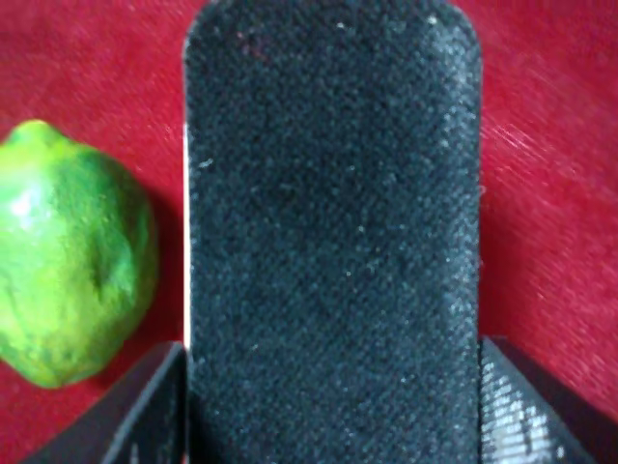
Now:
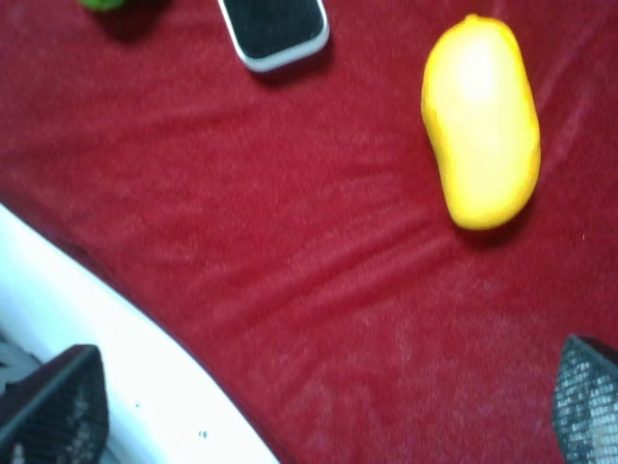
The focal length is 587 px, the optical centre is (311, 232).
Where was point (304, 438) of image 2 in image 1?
out of view
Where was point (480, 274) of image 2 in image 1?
out of view
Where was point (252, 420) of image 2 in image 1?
out of view
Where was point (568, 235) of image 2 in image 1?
out of view
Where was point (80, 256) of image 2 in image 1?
out of view
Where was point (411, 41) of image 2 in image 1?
out of view
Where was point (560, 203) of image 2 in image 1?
out of view
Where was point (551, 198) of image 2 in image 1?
out of view
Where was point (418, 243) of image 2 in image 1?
out of view
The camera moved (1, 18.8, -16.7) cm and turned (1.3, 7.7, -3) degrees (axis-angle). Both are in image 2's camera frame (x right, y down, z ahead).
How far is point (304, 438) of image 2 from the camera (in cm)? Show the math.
Same point in image 1: out of view, so can't triangulate
Depth ≈ 39.6 cm
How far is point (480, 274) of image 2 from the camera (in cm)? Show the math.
Same point in image 1: out of view, so can't triangulate
Depth ≈ 38.1 cm
